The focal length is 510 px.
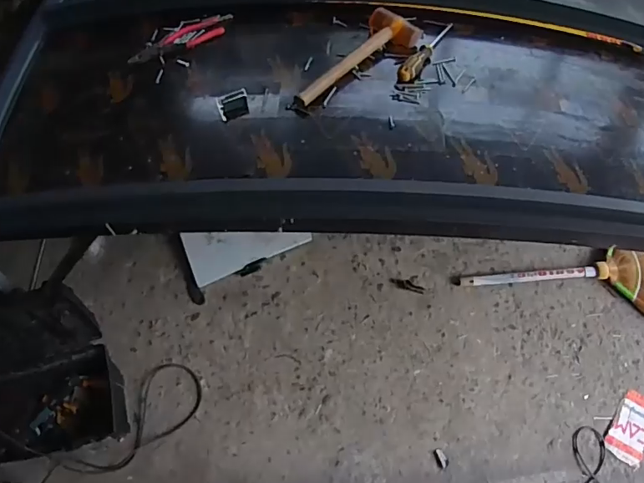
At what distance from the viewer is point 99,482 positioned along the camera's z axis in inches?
49.80

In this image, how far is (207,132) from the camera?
850 mm

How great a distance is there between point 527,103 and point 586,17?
38.6cm

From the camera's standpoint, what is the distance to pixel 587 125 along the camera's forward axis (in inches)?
33.97

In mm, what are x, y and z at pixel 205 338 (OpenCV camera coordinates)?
(-349, 273, 1470)

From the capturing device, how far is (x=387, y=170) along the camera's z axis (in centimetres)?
82.0

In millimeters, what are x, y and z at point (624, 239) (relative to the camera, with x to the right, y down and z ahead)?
(554, -21, 836)

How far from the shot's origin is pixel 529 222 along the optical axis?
0.813 meters

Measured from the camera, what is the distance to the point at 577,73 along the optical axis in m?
0.934

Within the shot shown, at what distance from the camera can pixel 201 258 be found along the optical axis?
5.094 ft

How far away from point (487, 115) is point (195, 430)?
3.623ft

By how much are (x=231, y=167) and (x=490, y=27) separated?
61.1cm

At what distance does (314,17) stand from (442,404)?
3.458ft

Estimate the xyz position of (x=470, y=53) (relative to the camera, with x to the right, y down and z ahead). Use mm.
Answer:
(275, -383, 944)

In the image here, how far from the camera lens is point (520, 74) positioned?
0.919m

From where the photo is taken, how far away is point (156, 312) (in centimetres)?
151.2

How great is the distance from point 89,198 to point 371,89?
52.6cm
